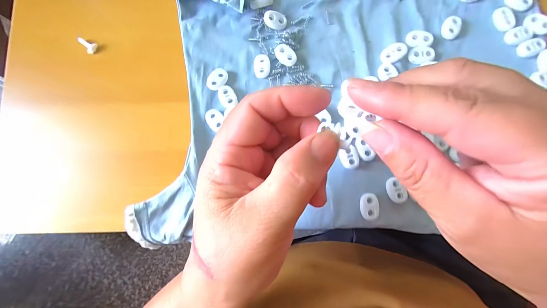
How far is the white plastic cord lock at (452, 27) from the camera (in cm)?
22.3
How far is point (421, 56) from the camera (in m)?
0.22
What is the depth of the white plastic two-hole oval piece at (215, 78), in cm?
22.4
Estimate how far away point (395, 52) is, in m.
0.21
